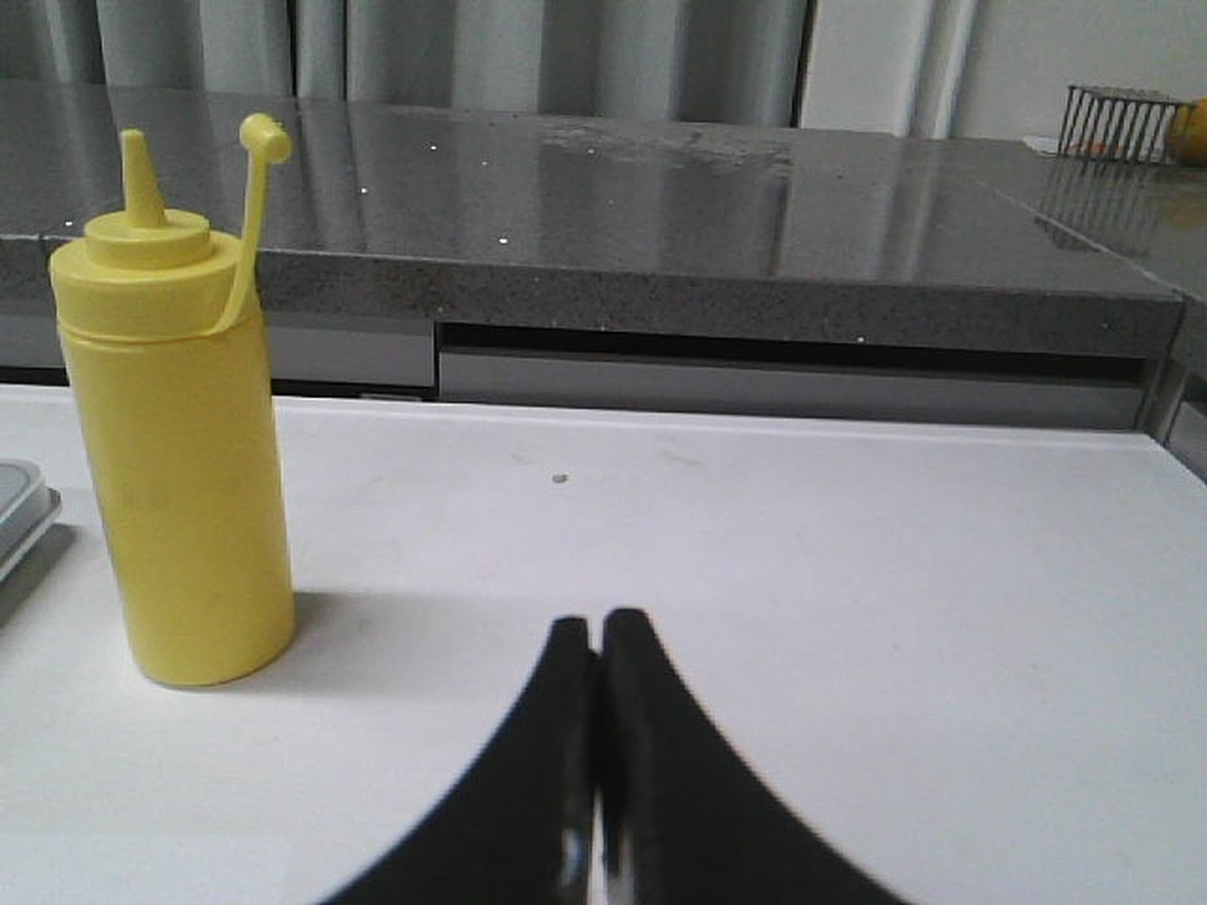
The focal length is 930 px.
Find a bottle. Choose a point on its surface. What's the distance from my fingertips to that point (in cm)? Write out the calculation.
Where the fingertips would meet: at (622, 685), depth: about 11.7 cm
Bottle: at (161, 321), depth: about 29.6 cm
Forward = object depth - fingertip depth = 29.6 - 11.7 = 17.9 cm
Right of the fingertips: about -14.1 cm
Down from the fingertips: about -6.6 cm
Total distance = sqrt(forward^2 + right^2 + down^2) = sqrt(17.9^2 + (-14.1)^2 + (-6.6)^2) = 23.7 cm
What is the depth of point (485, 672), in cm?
37.8
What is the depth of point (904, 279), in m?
0.567
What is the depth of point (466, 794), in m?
0.075
